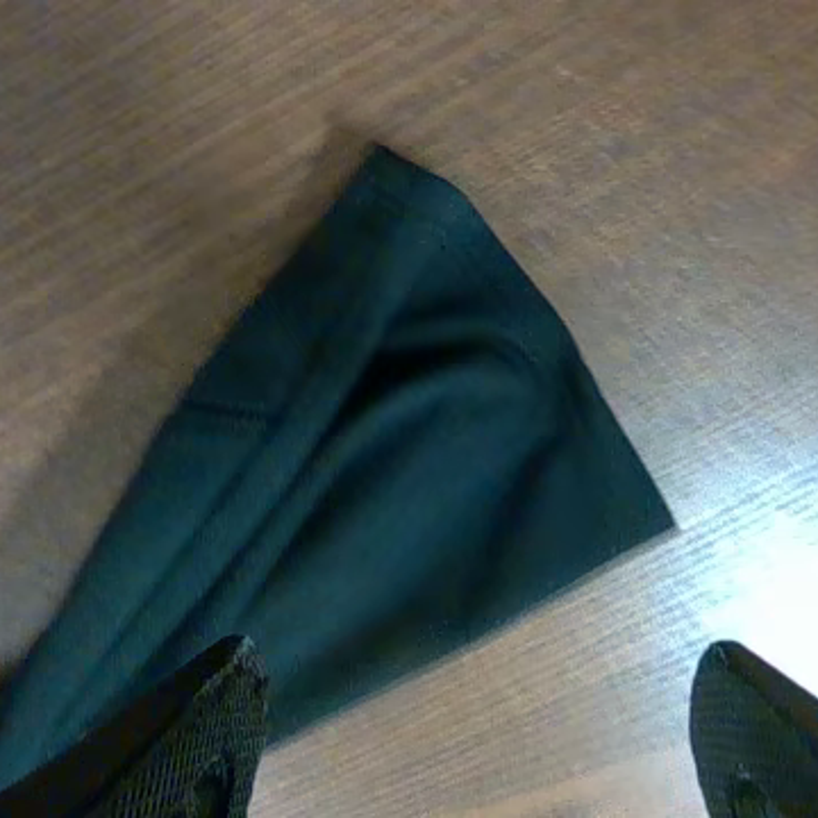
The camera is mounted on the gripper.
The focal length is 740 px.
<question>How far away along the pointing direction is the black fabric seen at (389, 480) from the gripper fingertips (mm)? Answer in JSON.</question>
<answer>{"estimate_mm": 87}</answer>
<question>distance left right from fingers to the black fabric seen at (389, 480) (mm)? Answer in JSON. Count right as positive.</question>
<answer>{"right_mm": -22}</answer>
